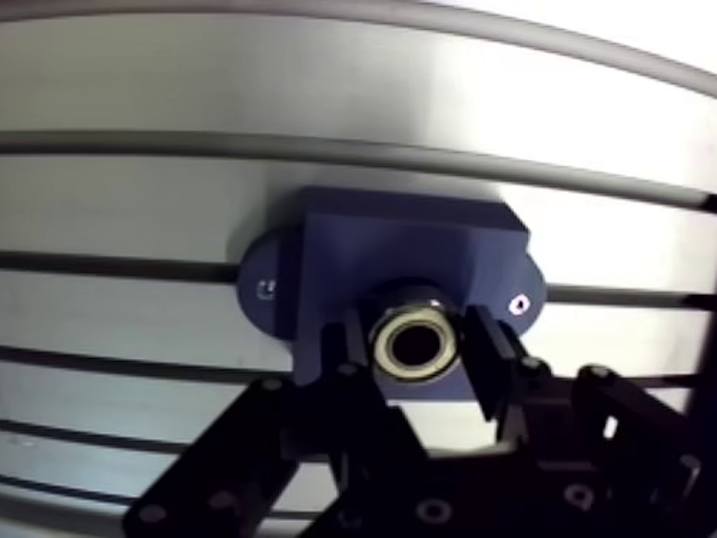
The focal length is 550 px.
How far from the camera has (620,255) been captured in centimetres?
21.3

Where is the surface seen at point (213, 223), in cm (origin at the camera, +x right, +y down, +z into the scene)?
(-5.1, -1.6, 19.1)

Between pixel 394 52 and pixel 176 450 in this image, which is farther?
pixel 176 450

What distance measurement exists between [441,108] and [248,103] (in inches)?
2.52

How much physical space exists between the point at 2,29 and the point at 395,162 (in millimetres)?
149

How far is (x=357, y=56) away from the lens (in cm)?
16.7

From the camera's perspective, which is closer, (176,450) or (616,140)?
(616,140)

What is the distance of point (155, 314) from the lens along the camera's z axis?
20.8cm

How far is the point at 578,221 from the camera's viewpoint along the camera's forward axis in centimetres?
20.4

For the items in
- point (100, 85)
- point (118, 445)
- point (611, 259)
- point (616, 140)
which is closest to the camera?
point (100, 85)

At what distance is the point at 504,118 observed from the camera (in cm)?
18.1

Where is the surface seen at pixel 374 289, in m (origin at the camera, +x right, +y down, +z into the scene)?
(0.005, 0.007, 0.181)

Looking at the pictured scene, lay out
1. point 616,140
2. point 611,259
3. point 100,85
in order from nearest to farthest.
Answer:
point 100,85, point 616,140, point 611,259

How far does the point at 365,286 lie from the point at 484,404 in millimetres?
55

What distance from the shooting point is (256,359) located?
0.222 metres

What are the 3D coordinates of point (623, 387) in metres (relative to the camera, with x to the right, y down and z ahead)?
(0.068, 0.030, 0.127)

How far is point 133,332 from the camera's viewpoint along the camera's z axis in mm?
211

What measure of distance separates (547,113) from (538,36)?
0.028 m

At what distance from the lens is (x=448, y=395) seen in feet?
0.676

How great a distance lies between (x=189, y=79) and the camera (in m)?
0.165

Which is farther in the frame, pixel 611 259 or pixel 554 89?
pixel 611 259

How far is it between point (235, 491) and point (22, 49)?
0.159 metres

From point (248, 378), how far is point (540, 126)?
15.6cm
